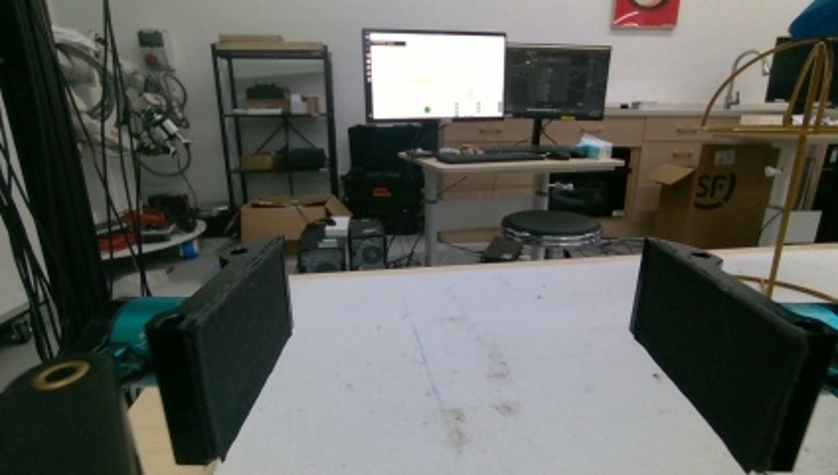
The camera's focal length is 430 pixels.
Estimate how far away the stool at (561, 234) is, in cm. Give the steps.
Physical span: about 28.2 cm
Edge pixels: (504, 234), (599, 234)
Apparent span = 599 - 504 = 95 px
Distance = focal length * physical span / apparent span = 430 * 28.2 / 95 = 127.6 cm
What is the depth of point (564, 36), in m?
3.082
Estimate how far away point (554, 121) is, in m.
2.689
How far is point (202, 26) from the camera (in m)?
2.920
